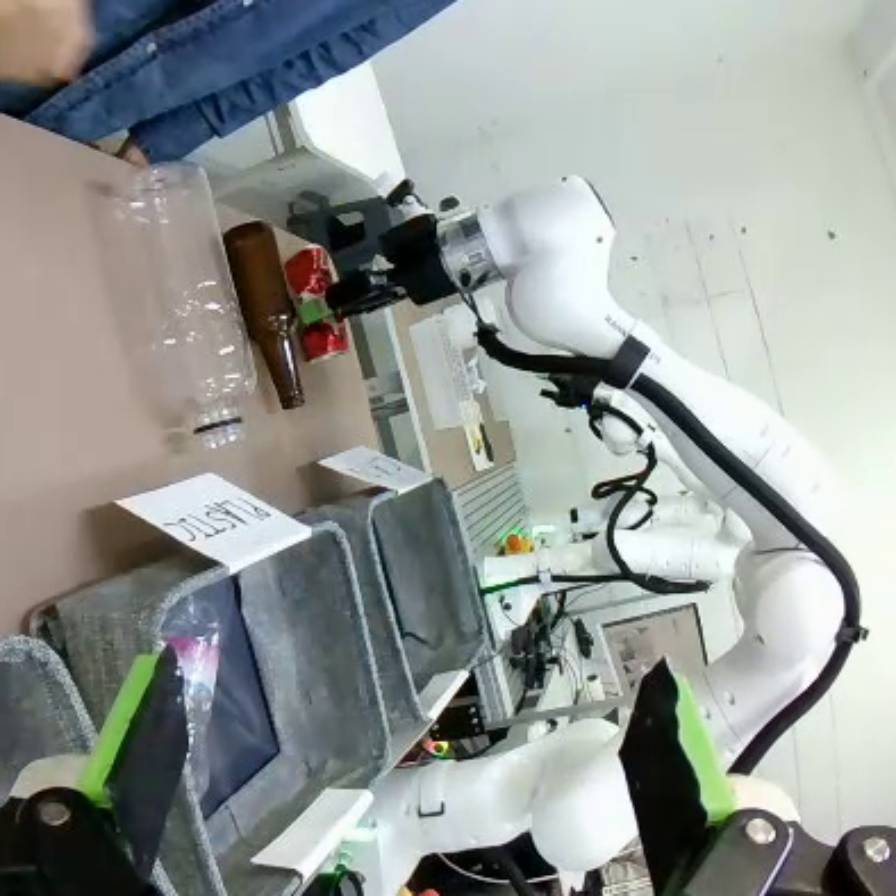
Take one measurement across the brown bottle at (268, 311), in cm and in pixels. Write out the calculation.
Real size ≈ 20.1 cm
Opposite edges: (246, 223), (292, 408)
Size in the image = √((292 - 246)² + (408 - 223)²) = 191 px
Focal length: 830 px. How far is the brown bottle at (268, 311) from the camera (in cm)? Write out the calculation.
Distance from the camera = focal length × real size / size in the image = 830 × 20.1 / 191 = 87.3 cm
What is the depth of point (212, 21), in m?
0.544
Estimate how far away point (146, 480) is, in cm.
62.0
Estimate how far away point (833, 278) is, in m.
2.968
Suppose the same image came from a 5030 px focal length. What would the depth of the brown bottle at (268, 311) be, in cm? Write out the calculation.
Distance from the camera = focal length × real size / size in the image = 5030 × 20.1 / 191 = 529.3 cm
